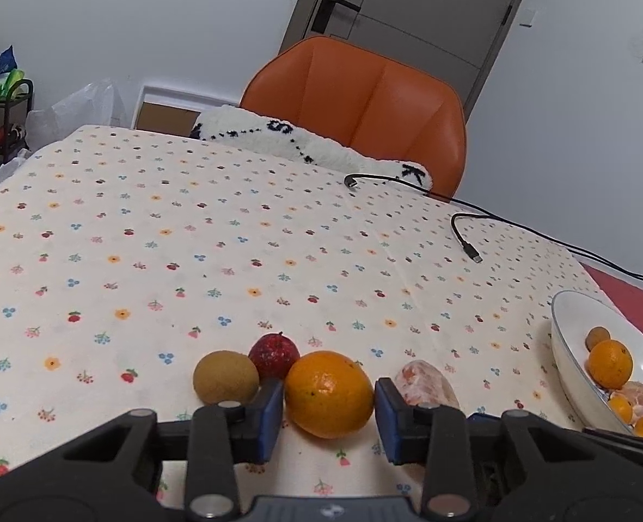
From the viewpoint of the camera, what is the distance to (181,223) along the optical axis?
275 mm

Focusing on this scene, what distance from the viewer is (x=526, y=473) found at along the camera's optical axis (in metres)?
0.062

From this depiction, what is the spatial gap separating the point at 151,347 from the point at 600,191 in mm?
1242

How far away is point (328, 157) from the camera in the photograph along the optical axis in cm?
75.1

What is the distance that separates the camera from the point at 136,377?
16.0 centimetres

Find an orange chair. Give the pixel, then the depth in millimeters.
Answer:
(362, 102), 830 millimeters

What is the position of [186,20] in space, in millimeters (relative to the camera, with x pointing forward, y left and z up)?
(1291, 515, 925)

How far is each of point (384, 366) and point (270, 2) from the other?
5.045 feet

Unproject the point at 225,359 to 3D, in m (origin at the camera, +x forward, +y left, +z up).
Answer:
(0.159, 0.040, -0.040)

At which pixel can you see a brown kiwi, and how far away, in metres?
(225,377), 0.154 metres

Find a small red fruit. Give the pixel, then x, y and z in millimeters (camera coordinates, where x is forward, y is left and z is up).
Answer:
[274,354], at (177, 21, -42)

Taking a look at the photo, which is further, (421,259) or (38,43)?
(38,43)

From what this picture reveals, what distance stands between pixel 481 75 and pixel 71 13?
1741 millimetres

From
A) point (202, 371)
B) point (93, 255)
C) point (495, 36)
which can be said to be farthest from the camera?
point (495, 36)

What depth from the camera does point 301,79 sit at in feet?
2.597

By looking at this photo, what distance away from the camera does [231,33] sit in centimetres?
136.0

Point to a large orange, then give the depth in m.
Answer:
[329, 395], 0.147 m

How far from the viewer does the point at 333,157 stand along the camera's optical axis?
0.753 meters

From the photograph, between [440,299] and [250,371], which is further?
[440,299]

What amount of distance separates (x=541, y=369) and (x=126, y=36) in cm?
166.7

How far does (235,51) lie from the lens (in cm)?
140.6
